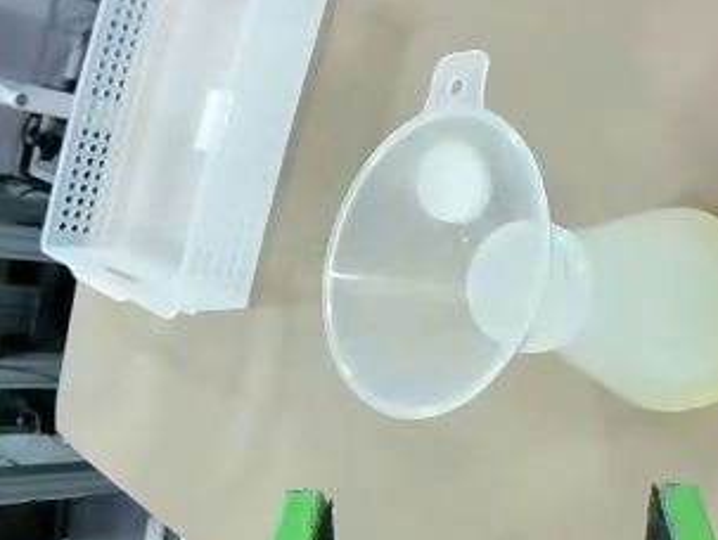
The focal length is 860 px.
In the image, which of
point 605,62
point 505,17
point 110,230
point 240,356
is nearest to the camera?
point 605,62

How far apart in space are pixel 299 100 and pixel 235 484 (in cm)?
28.8

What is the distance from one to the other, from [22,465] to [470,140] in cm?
178.3

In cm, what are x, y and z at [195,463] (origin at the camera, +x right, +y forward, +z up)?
(-13.1, 66.3, -15.1)

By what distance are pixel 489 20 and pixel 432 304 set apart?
0.284 m

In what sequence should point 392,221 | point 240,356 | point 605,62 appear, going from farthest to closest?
point 240,356, point 605,62, point 392,221

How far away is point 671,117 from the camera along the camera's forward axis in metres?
0.433

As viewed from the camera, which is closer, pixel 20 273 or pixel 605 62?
pixel 605 62

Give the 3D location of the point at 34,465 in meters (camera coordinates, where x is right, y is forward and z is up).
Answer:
(-0.734, 1.807, -0.425)

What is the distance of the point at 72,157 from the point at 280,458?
0.319 meters

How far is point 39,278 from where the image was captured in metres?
2.190

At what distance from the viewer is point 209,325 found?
0.664 metres

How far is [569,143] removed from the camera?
1.555 ft

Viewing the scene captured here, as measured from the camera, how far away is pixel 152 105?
74.6 cm

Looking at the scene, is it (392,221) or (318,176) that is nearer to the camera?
(392,221)

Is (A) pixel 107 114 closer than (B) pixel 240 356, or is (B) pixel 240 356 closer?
(B) pixel 240 356

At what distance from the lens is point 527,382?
0.477m

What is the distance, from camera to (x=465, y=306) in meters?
0.298

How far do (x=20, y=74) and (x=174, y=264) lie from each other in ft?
7.591

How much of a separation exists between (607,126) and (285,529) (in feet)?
1.247

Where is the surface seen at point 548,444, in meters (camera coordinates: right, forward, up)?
(0.105, 0.464, -0.097)

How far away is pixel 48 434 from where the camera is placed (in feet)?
6.419

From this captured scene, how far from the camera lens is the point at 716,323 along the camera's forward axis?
1.148 ft
